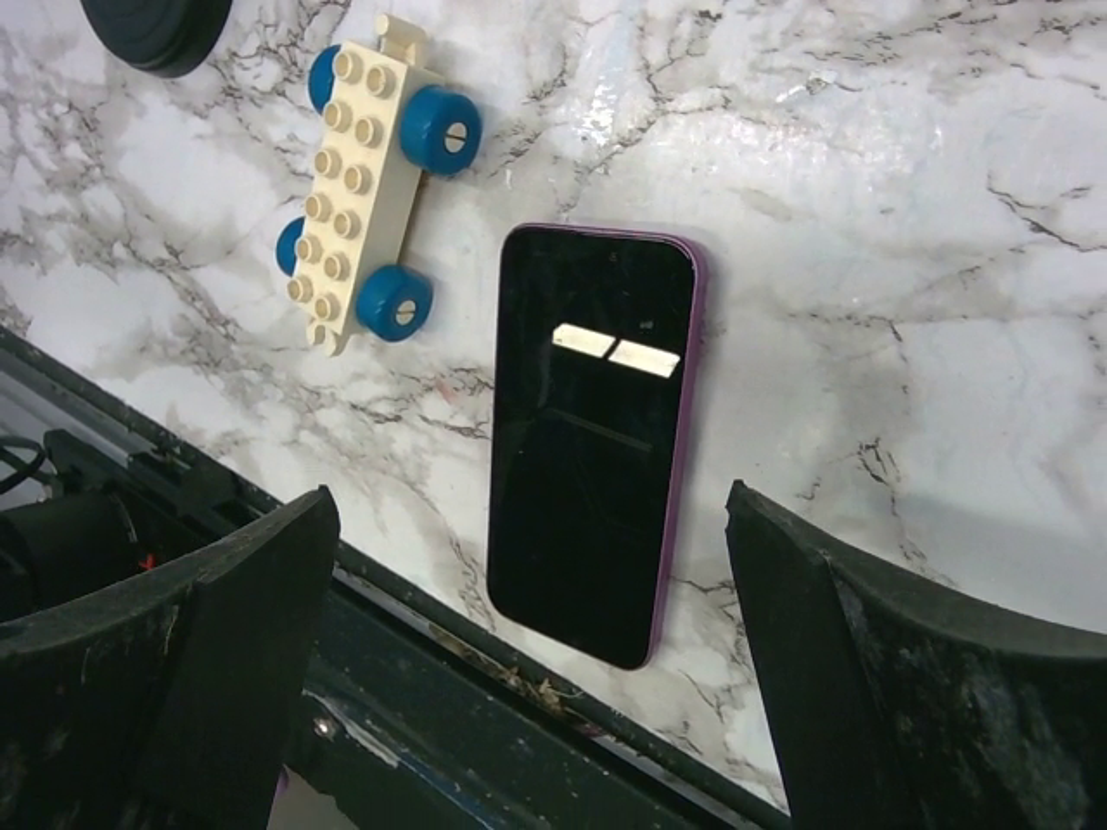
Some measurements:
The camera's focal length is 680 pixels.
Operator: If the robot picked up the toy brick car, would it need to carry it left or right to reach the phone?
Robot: Right
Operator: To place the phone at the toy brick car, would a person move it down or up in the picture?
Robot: Up
